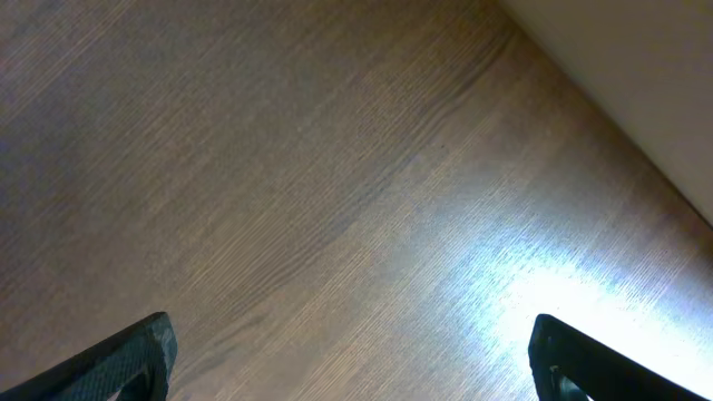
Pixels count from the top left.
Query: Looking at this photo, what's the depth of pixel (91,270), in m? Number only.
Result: 0.312
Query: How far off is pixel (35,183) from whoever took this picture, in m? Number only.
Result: 0.308
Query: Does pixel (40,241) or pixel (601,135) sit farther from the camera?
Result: pixel (601,135)
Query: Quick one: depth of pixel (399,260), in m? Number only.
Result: 0.341
